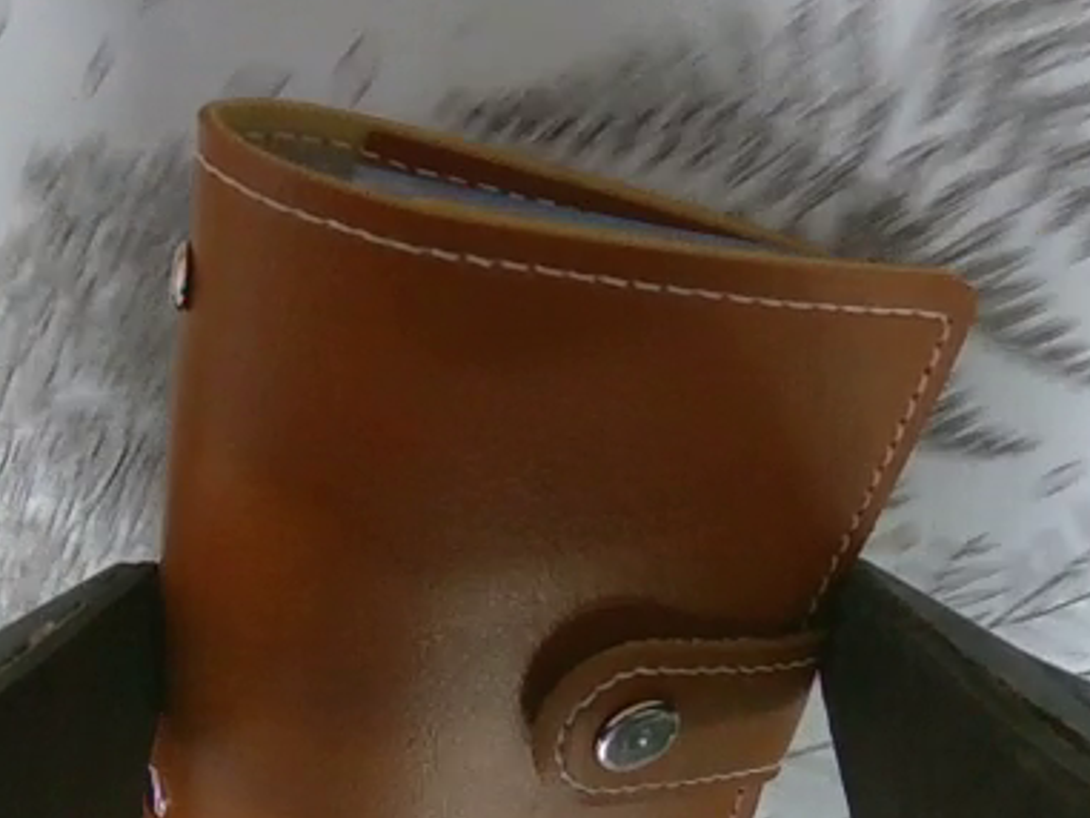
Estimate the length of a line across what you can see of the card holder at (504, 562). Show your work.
Actual span ≈ 7.0 cm
Edges: (166, 510), (812, 686)
Span in pixels = √((812 − 166)² + (686 − 510)²) = 670 px
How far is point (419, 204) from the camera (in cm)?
10.2
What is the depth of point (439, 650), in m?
0.119
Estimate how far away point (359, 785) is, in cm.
12.7
